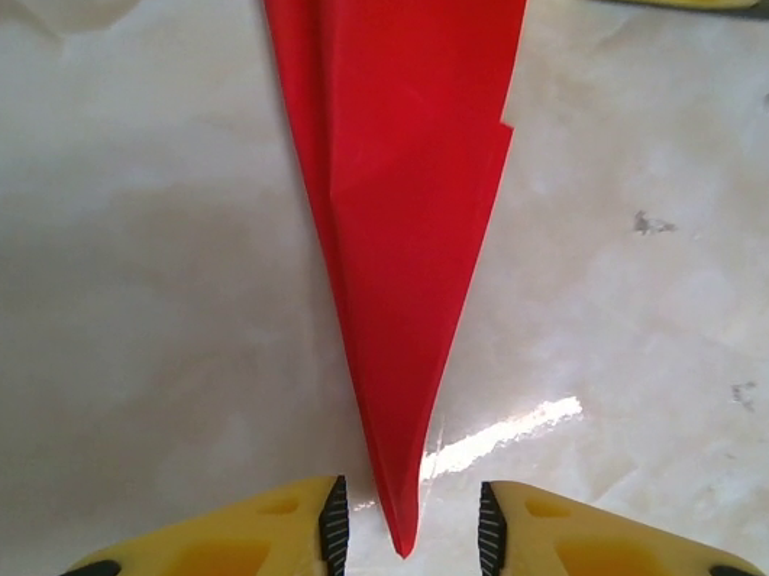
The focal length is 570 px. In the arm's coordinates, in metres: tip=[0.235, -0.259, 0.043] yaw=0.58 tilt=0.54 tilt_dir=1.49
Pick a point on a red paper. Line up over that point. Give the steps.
Red paper: at (396, 44)
Spot straight below the gripper: (370, 456)
Error right in the picture ≈ 0.005 m
Error up in the picture ≈ 0.086 m
Picture right, in the arm's axes = (cos(yaw), sin(yaw)) = (cos(0.58), sin(0.58)) = (0.836, 0.548)
Picture up, in the arm's axes = (-sin(yaw), cos(yaw)) = (-0.548, 0.836)
Move = error right × picture right + error up × picture up = 0.005 × (0.836, 0.548) + 0.086 × (-0.548, 0.836) = (-0.043, 0.075) m
New position = tip + move = (0.235, -0.259) + (-0.043, 0.075) = (0.192, -0.184) m
Distance to move = √((-0.043)² + 0.075²) = 0.086 m
Already lined up (within 0.02 m)? 0.086 ≥ 0.02, so no
